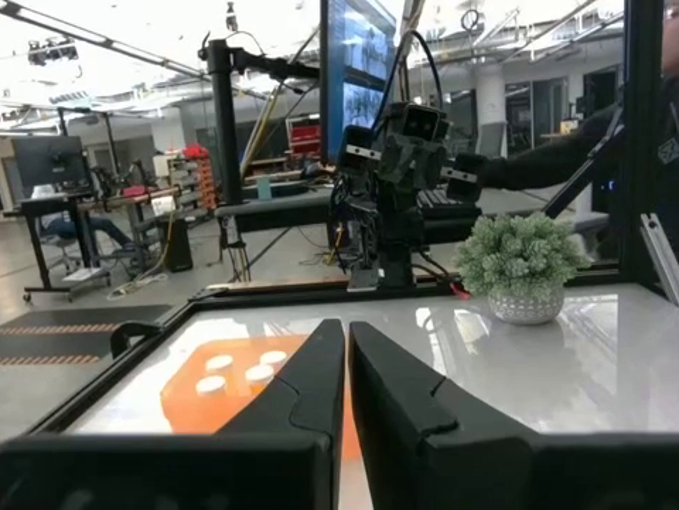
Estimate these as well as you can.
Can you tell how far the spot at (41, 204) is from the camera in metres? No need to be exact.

3.3 m

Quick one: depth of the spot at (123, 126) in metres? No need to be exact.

4.5 m

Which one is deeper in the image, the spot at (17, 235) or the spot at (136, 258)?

the spot at (17, 235)

